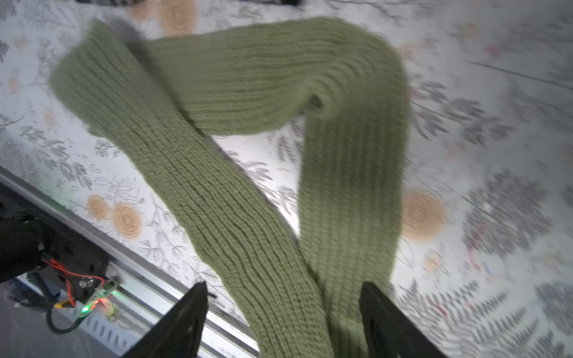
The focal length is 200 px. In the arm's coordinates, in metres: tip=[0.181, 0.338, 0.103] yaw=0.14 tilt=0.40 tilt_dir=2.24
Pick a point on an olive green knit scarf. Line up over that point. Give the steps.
Olive green knit scarf: pixel (239, 78)
Spot straight below the gripper: (305, 225)
Gap right in the picture ≈ -0.061 m
Gap up in the picture ≈ 0.122 m
Picture right, in the arm's axes = (cos(yaw), sin(yaw)) = (cos(0.14), sin(0.14)) = (0.990, 0.140)
Picture up, in the arm's axes = (-sin(yaw), cos(yaw)) = (-0.140, 0.990)
Move = gap right · picture right + gap up · picture up = -0.061 · (0.990, 0.140) + 0.122 · (-0.140, 0.990) = (-0.077, 0.112) m
New position = tip + move = (0.181, 0.338) + (-0.077, 0.112) = (0.104, 0.450) m
Distance to move = √((-0.077)² + 0.112²) = 0.136 m
Already lined up (within 0.02 m)? 0.136 ≥ 0.02, so no
